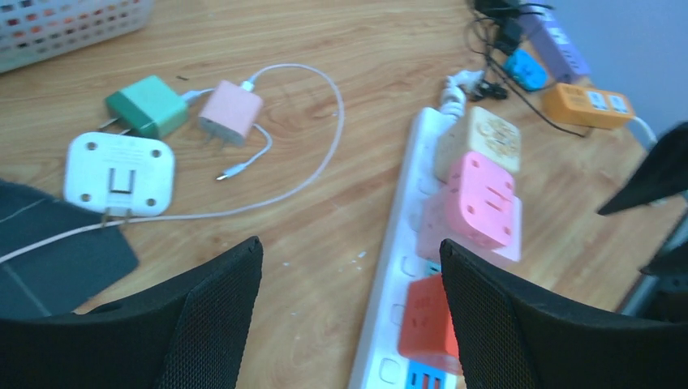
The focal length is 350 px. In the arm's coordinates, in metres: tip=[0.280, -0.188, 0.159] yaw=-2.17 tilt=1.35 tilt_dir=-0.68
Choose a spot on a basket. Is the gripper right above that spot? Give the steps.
Basket: at (49, 27)
Spot straight below the gripper: (282, 301)
Gap right in the picture ≈ -0.193 m
Gap up in the picture ≈ 0.162 m
Picture right, in the arm's axes = (cos(yaw), sin(yaw)) = (cos(-2.17), sin(-2.17)) = (-0.564, -0.826)
Picture up, in the arm's axes = (-sin(yaw), cos(yaw)) = (0.826, -0.564)
Move = gap right × picture right + gap up × picture up = -0.193 × (-0.564, -0.826) + 0.162 × (0.826, -0.564) = (0.243, 0.068) m
Target = tip + move = (0.280, -0.188) + (0.243, 0.068) = (0.523, -0.120) m
Length of the move = √(0.243² + 0.068²) = 0.252 m
Lined up (within 0.02 m)? 0.252 ≥ 0.02, so no
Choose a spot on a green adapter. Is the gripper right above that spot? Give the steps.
Green adapter: at (147, 107)
Spot straight below the gripper: (282, 301)
Gap right in the picture ≈ -0.125 m
Gap up in the picture ≈ 0.130 m
Picture right, in the arm's axes = (cos(yaw), sin(yaw)) = (cos(-2.17), sin(-2.17)) = (-0.564, -0.826)
Picture up, in the arm's axes = (-sin(yaw), cos(yaw)) = (0.826, -0.564)
Move = gap right × picture right + gap up × picture up = -0.125 × (-0.564, -0.826) + 0.130 × (0.826, -0.564) = (0.178, 0.030) m
Target = tip + move = (0.280, -0.188) + (0.178, 0.030) = (0.458, -0.158) m
Length of the move = √(0.178² + 0.030²) = 0.181 m
Lined up (within 0.02 m)? 0.181 ≥ 0.02, so no
